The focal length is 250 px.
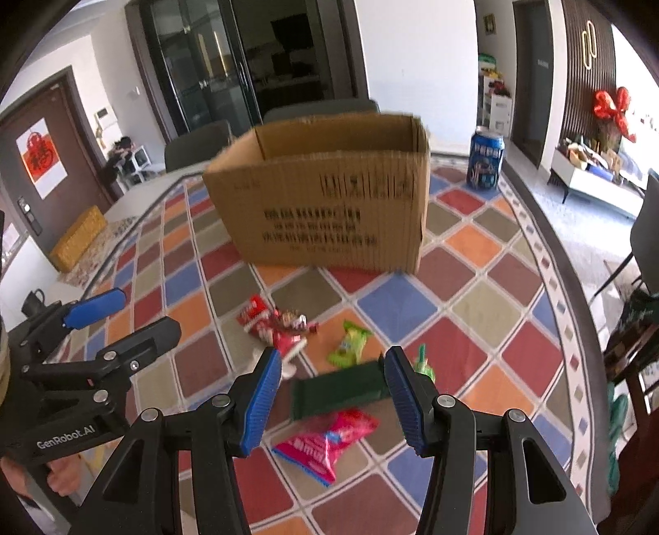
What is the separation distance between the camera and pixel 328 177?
0.211m

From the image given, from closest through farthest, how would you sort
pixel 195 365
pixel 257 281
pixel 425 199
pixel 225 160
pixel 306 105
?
pixel 425 199, pixel 195 365, pixel 225 160, pixel 257 281, pixel 306 105

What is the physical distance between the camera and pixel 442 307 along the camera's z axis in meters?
0.250

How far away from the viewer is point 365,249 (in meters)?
0.270

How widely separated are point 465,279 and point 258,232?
9.76 inches

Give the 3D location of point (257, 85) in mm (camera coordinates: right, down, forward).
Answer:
(-1021, -2596, 2829)

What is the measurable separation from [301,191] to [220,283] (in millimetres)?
185

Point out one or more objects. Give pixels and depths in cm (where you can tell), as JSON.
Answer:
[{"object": "yellow box", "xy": [78, 239]}, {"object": "blue can", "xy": [486, 158], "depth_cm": 33.8}, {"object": "dark green bar", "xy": [341, 391], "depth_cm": 18.9}, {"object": "yellow-green packet", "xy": [350, 342], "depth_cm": 22.5}, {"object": "pink bag", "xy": [329, 441], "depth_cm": 15.6}]

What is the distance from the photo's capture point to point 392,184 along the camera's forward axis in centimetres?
20.1

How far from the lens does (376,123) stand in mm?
287

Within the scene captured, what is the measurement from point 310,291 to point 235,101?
1698 millimetres

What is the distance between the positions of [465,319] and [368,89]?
1.312 m

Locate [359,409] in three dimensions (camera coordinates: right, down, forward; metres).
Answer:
(0.026, 0.122, 0.194)

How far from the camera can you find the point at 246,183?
0.766 feet

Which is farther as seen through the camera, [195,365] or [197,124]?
[197,124]

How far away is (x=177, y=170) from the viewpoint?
34.40 inches

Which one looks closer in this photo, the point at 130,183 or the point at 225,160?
the point at 225,160

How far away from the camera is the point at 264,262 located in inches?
13.03
